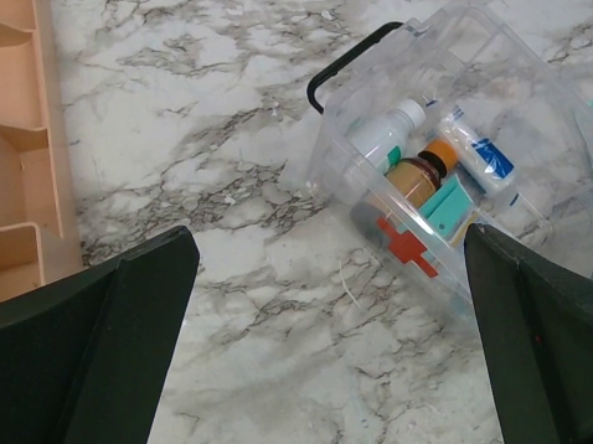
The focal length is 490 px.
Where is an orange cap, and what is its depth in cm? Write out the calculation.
Pixel: (438, 146)
Endpoints: (431, 142), (455, 163)
Size in the image = sqrt((455 - 431)^2 + (163 - 142)^2) = 32 px
True size: about 2.7 cm
Depth = focal length * true size / size in the image = 490 * 2.7 / 32 = 41.3 cm
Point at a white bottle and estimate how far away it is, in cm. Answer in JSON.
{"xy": [380, 138], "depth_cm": 38.7}
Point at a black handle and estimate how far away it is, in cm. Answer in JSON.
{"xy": [350, 56], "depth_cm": 36.0}
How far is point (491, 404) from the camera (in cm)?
38.4
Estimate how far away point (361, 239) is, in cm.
40.1
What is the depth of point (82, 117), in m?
0.38
